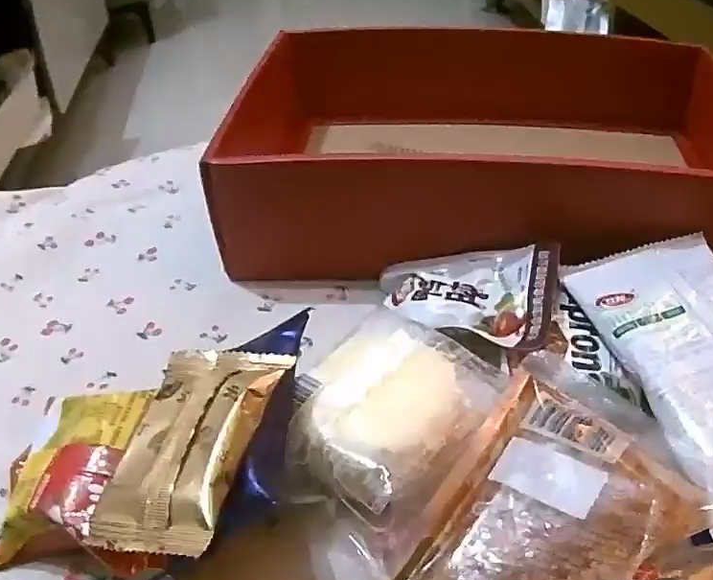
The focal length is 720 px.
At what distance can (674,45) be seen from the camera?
0.426 metres

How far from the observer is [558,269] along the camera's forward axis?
0.318 metres

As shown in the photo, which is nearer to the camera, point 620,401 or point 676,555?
point 676,555

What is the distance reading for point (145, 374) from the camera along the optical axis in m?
0.310

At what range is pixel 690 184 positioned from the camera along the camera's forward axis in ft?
0.960

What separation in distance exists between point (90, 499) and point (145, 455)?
0.026m

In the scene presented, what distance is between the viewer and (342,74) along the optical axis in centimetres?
47.0

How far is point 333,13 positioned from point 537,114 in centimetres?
138.6

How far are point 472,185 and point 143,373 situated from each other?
0.167 meters

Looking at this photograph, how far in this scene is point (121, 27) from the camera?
70.73 inches

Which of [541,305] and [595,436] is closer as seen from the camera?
[595,436]

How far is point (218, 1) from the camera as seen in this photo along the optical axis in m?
1.956

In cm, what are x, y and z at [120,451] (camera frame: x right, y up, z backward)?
(-8.1, -5.2, -23.0)

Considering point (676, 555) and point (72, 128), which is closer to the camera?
point (676, 555)

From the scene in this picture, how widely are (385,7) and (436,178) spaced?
1.589 metres

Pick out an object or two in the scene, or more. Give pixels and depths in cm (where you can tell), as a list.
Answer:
- white tube-shaped pack [704, 378]: 24.1 cm
- clear orange pack [514, 568]
- gold packet [187, 453]: 21.1 cm
- empty red box [514, 195]: 31.0 cm

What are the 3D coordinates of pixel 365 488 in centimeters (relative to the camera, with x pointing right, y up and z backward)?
(0.3, -6.2, -21.8)

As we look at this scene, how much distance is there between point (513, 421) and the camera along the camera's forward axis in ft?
0.760
